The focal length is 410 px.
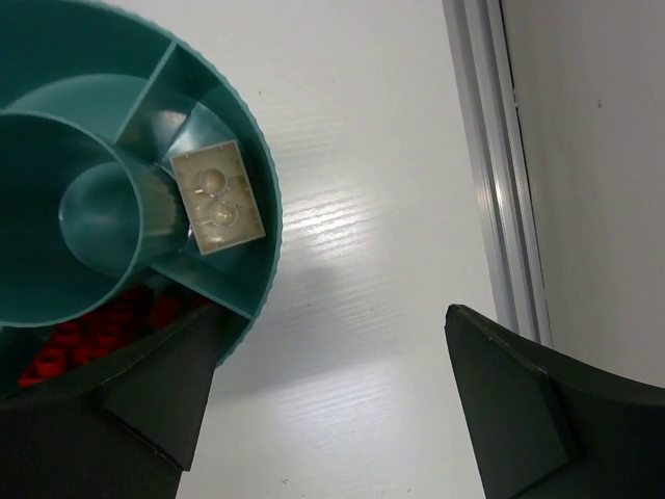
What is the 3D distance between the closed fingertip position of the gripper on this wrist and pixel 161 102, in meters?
0.11

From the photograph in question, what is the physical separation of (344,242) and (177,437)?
0.541 feet

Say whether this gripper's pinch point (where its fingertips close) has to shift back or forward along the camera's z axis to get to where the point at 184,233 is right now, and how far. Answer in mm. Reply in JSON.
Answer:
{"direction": "forward", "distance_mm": 43}

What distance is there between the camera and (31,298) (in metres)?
0.14

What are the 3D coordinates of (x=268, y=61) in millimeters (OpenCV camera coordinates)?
(-42, -113, 238)

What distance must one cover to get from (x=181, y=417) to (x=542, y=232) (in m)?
0.30

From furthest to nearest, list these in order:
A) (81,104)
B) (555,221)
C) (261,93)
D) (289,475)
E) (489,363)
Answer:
1. (555,221)
2. (289,475)
3. (261,93)
4. (81,104)
5. (489,363)

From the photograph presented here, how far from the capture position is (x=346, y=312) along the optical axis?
0.852ft

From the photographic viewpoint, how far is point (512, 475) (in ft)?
0.31

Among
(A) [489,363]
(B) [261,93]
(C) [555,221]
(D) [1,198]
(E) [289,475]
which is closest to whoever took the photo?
(A) [489,363]

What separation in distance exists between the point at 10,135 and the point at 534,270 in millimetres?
329

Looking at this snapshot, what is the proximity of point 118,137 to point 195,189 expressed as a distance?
0.170 feet

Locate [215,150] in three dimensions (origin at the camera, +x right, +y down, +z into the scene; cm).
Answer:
(-5.7, -4.8, 18.8)

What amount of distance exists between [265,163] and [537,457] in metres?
0.13

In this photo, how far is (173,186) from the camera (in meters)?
0.18

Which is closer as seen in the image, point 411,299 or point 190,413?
point 190,413

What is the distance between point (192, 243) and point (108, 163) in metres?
0.06

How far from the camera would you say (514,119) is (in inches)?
12.10

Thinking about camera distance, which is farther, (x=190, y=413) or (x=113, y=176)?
(x=113, y=176)

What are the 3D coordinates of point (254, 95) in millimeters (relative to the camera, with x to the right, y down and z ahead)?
(-50, -93, 237)

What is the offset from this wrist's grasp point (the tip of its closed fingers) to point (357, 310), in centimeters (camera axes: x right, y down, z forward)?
(1.4, 1.4, 11.2)

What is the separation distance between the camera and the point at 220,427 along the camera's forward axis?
248mm

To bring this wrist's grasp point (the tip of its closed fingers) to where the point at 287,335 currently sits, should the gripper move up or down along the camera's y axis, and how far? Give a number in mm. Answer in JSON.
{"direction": "down", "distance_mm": 28}

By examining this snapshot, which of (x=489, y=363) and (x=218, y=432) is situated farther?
(x=218, y=432)

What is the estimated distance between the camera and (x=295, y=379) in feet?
0.84

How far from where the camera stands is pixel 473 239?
0.28m

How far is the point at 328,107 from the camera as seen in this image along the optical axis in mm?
247
